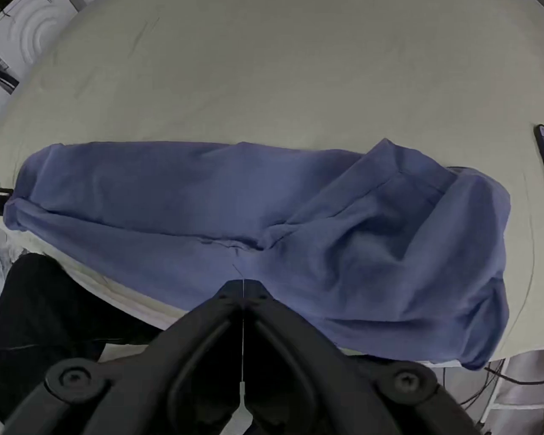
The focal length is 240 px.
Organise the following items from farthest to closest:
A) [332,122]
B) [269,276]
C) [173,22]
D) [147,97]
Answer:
[173,22] → [147,97] → [332,122] → [269,276]

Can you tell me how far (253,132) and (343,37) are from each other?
19.8 centimetres

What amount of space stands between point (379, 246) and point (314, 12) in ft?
1.22

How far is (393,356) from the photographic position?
143 millimetres

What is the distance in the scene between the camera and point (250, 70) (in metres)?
0.26

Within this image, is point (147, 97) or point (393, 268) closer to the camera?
point (393, 268)

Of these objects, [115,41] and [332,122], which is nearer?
[332,122]

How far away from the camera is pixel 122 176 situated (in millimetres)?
218

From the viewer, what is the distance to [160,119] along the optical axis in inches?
10.39

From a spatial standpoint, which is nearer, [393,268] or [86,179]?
[393,268]

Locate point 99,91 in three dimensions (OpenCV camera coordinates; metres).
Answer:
(-0.309, -0.217, 0.312)

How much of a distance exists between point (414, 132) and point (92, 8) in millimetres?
1347

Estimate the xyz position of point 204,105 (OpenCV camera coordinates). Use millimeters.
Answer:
(-81, -134, 259)

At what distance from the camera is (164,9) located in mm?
373

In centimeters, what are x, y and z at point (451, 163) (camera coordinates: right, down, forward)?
(18.1, -4.5, 19.6)

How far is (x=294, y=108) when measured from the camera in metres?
0.24

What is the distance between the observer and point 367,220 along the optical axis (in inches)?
5.81

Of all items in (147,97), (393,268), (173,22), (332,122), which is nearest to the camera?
(393,268)

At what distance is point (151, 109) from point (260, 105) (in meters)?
0.15

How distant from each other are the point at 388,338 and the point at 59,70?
33.88 inches

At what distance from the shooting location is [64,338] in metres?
0.23

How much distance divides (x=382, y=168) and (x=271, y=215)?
0.286ft

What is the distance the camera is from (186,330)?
7.0cm
